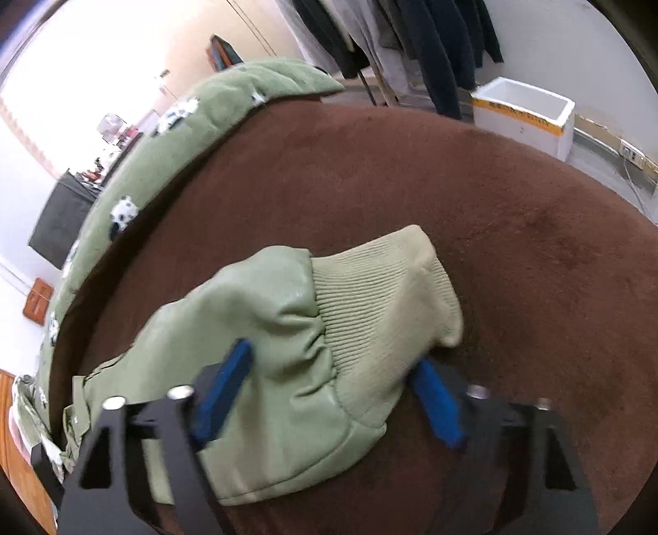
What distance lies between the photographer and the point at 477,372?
92mm

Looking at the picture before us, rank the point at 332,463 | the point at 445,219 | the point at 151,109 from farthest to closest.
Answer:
the point at 151,109 → the point at 445,219 → the point at 332,463

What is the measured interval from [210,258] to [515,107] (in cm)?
89.6

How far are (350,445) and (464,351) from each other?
6.4 cm

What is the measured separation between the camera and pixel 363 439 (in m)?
0.088

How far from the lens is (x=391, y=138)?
190 mm

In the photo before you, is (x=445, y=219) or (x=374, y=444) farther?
(x=445, y=219)

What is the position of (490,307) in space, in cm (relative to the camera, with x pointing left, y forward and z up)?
(-7.8, 10.3, -1.6)

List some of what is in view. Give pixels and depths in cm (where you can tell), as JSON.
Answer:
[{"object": "rack", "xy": [411, 37]}, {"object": "ribbed cuff", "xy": [391, 288], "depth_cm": 10.4}, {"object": "white foam box", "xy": [526, 115]}]

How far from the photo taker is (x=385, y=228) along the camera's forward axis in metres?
0.152

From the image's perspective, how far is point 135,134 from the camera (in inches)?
40.51

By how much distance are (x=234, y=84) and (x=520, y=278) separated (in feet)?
1.833

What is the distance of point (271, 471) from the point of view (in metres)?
0.083

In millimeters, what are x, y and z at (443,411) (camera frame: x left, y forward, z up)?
(-37, 66, -44)

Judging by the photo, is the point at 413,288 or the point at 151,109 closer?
the point at 413,288

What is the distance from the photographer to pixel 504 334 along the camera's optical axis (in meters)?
0.094

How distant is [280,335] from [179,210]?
370mm

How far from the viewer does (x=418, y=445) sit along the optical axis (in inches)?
3.46
